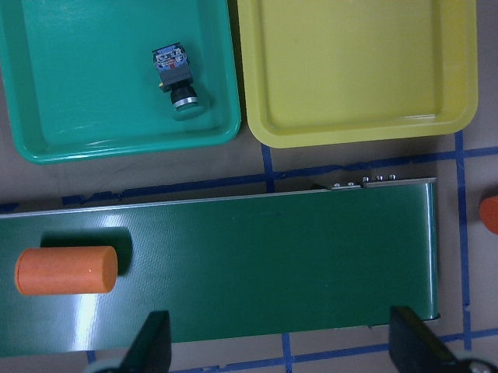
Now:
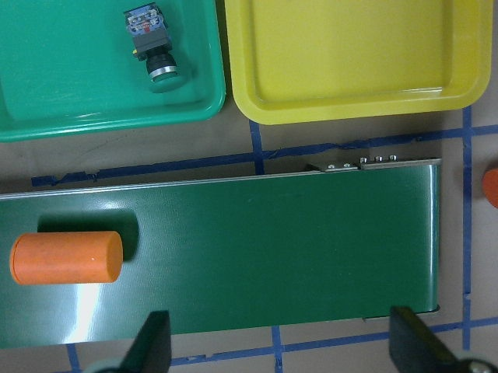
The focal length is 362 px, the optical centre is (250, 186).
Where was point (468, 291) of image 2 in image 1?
[468, 303]
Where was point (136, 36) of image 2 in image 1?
[162, 72]
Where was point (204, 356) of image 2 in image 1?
[217, 367]
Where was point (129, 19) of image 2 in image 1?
[157, 56]
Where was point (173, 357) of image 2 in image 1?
[189, 367]
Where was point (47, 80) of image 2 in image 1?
[80, 109]
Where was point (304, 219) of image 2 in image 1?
[313, 233]
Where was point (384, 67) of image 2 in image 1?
[382, 97]
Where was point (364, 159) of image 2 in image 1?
[366, 178]
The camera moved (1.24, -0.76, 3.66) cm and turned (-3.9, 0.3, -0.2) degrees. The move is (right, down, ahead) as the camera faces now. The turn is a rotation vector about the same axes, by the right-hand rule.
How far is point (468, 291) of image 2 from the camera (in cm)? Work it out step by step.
Same point in image 1: (468, 303)
Lens distortion: small
With the camera's turn undone = (468, 303) rotated by (3.9, -0.3, 0.2) degrees = (461, 277)
Disparity in y = 277 - 291 = -14 px
Pixels from centre = 277 - 186 = 91 px
Depth = (focal length · move down - pixels from centre · move ahead) / disparity = (362 · (-0.76) - 91 · 3.66) / (-14) = (-275.12 - 333.06) / (-14) = -608.18 / (-14) = 43.4 cm
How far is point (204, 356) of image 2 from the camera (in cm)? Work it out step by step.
Same point in image 1: (217, 367)
Lens distortion: small
With the camera's turn undone = (217, 367) rotated by (3.9, -0.3, 0.2) degrees = (216, 337)
Disparity in y = 337 - 356 = -19 px
Pixels from centre = 337 - 186 = 151 px
Depth = (focal length · move down - pixels from centre · move ahead) / disparity = (362 · (-0.76) - 151 · 3.66) / (-19) = (-275.12 - 552.66) / (-19) = -827.78 / (-19) = 43.6 cm
